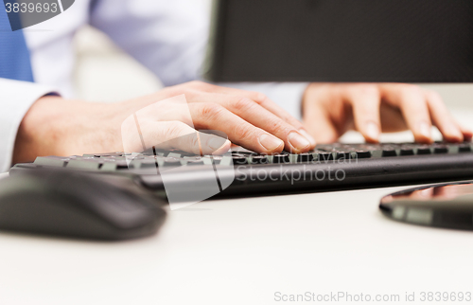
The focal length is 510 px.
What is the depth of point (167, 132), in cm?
36.4
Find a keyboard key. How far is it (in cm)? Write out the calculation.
Pixel: (51, 161)
Edges: (34, 161), (67, 161)
Size in the image = 67 - 34 = 33 px
Actual size ≈ 1.9 cm
Depth = focal length * actual size / size in the image = 510 * 1.9 / 33 = 29.4 cm
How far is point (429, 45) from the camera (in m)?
0.37
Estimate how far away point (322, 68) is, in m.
0.36
